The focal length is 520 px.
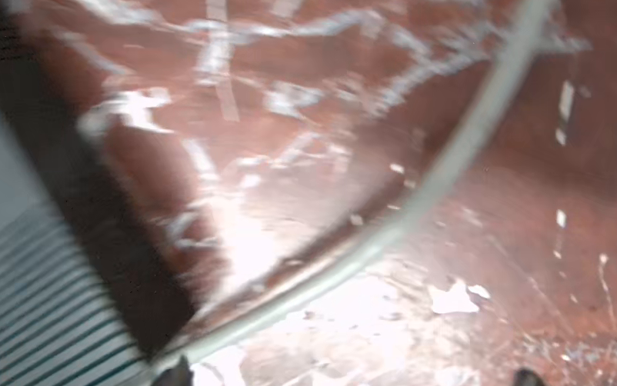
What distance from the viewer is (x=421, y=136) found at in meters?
0.14

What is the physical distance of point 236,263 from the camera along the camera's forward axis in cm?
16.6

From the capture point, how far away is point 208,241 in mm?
166

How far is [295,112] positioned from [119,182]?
6.3 cm

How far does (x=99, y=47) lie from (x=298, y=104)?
0.210 feet

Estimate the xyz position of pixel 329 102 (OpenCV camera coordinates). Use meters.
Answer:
(0.006, -0.024, 0.140)

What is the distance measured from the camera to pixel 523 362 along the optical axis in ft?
0.48

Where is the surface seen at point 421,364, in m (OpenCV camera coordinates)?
(0.033, 0.044, 0.157)

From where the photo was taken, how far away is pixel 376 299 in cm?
15.5

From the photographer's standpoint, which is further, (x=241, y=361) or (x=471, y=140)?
(x=241, y=361)

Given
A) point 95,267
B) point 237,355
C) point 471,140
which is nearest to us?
point 471,140

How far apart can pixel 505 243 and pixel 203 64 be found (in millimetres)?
95

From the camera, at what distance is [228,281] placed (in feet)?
0.55

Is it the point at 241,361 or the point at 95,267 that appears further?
the point at 241,361

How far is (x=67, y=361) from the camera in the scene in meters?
0.16

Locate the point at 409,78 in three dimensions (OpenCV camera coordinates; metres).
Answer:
(0.026, -0.028, 0.132)

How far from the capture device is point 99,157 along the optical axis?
0.17 metres

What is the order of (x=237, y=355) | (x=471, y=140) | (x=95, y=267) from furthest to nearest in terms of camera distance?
(x=237, y=355) > (x=95, y=267) > (x=471, y=140)

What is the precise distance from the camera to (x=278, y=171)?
152 mm

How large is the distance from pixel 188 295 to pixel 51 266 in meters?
0.04

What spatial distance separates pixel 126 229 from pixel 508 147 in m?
0.11

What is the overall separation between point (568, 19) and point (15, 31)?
0.518ft

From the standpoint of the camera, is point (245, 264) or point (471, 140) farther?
point (245, 264)
